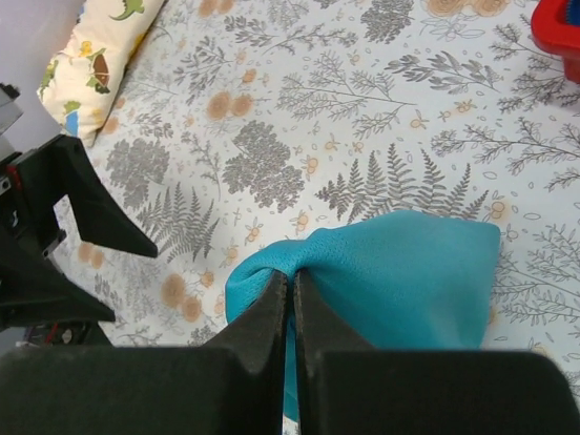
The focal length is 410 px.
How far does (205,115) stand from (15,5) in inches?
16.72

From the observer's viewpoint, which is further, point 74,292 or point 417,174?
point 417,174

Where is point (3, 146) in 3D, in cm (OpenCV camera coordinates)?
(-20.6, -5.1, 29.7)

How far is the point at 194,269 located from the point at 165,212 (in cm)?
10.1

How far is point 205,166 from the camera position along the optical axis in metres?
0.515

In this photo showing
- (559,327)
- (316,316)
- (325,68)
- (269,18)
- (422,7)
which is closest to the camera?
(316,316)

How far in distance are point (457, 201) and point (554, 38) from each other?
0.428 feet

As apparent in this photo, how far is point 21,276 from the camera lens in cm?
28.8

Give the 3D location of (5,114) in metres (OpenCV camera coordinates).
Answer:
(-0.184, -0.067, 0.268)

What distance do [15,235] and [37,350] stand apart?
333 mm

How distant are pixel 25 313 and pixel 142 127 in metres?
0.369

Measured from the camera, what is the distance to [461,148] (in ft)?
1.118

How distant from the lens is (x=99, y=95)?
65.3 centimetres

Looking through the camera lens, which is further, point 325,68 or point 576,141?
point 325,68

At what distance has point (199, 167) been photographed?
0.520 m

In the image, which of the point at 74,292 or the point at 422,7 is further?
the point at 422,7

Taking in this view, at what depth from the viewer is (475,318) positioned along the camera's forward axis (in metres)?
0.237

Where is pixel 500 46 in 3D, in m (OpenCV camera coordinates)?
(0.177, -0.144, 0.344)

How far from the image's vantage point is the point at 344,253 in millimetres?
150

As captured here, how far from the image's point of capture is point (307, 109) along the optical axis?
17.53 inches

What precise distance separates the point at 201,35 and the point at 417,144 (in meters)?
0.383

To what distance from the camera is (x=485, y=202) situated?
0.320 meters

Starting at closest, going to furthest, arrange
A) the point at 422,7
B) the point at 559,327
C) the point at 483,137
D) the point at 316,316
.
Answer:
the point at 316,316
the point at 559,327
the point at 483,137
the point at 422,7
